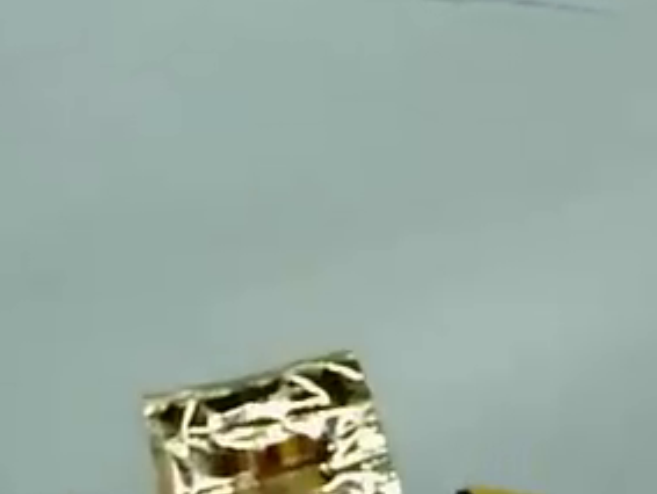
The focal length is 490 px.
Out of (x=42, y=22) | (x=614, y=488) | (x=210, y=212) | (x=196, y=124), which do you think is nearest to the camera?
(x=614, y=488)

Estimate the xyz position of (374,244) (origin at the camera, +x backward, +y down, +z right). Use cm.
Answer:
(-17.0, -0.1, 1.6)

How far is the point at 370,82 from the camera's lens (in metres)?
0.225

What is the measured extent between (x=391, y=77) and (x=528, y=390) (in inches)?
6.15

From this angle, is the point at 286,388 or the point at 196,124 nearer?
the point at 286,388

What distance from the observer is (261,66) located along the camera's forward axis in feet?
0.743

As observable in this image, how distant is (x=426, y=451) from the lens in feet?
0.429

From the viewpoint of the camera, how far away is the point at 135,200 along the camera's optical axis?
17.3 centimetres

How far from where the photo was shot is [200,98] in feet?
0.687

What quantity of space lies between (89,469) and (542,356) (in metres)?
0.145

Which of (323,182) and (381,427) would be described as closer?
(381,427)

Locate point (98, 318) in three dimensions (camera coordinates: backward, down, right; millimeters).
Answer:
(-144, 23, -73)

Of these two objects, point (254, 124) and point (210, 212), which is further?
point (254, 124)

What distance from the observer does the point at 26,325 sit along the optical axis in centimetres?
13.9

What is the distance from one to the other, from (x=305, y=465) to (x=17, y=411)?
0.089 m

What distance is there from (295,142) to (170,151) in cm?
5.1

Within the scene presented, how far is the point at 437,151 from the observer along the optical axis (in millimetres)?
201

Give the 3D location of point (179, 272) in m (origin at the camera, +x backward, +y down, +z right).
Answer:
(-0.157, 0.008, -0.049)

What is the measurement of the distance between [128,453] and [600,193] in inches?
8.37

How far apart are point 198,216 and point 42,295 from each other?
6.2cm

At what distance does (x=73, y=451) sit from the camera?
0.119 metres

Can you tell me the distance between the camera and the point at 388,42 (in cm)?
24.9

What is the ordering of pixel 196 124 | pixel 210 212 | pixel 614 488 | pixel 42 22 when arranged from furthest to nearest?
1. pixel 42 22
2. pixel 196 124
3. pixel 210 212
4. pixel 614 488
